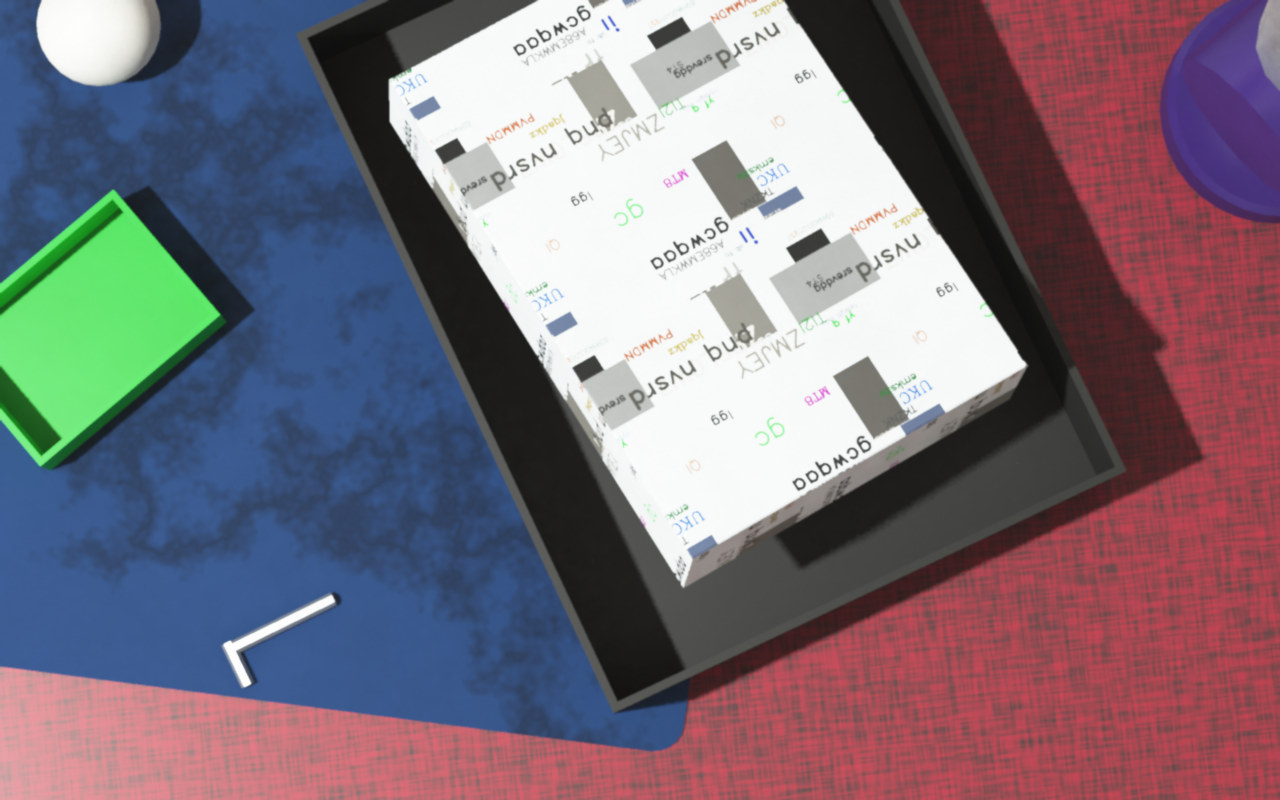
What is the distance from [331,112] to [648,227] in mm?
233

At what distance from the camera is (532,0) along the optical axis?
6.406 feet

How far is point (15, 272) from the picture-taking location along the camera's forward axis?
1.907m

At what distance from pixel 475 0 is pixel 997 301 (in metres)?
0.334

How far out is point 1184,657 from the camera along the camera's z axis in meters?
1.924

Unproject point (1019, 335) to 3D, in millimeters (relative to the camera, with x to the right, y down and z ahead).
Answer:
(209, -36, 1936)

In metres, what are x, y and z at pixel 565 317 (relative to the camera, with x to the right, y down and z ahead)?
(-0.038, -0.042, 1.796)

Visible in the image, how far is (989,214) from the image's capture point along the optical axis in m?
1.881

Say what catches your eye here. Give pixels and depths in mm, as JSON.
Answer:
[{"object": "tray", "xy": [92, 329], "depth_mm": 1935}, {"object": "ball", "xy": [98, 37], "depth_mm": 1888}]

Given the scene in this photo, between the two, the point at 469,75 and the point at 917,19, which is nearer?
the point at 469,75

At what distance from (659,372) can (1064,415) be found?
0.266 meters

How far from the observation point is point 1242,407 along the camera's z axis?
1.937 meters

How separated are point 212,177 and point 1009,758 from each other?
0.544 metres

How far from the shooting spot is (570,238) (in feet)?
5.937

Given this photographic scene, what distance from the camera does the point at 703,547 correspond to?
5.785 feet

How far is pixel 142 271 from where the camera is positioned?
1.938 meters
